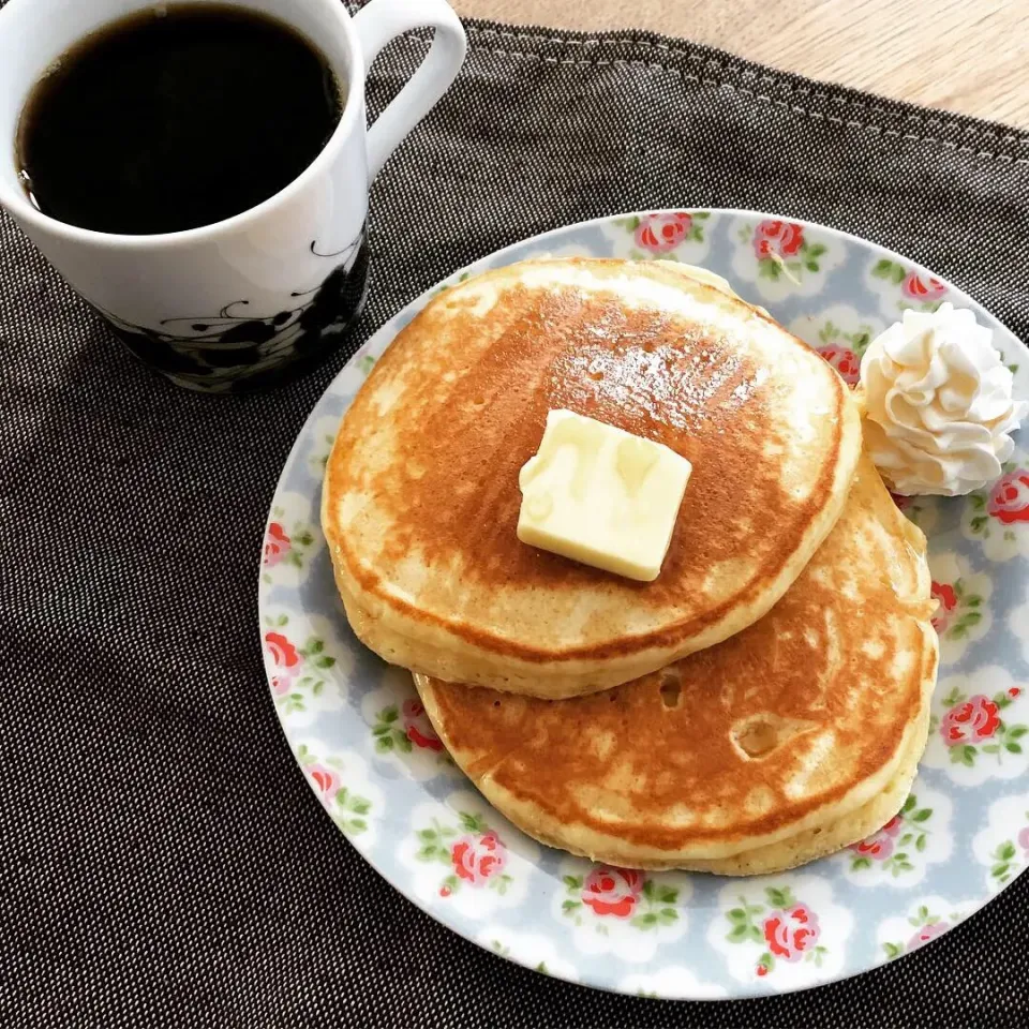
Work out how far the pat of butter at pixel (601, 496) is from the camera's viewpoint. [mm] 327
Report the point-to-point distance between the air hole in pancake at pixel (764, 734) and the whipped cream dollop at pixel (938, 404). [mm] 87
Please verify whether the lens is less than 700mm from the surface at (554, 249). Yes
How distant is the bottom pancake at pixel (732, 725) from the stack of pancake at pixel (609, 657) (mm)? 33
How far do you reckon the pat of butter at pixel (601, 496) is from the pancake at pixel (493, 421) (mm)? 39
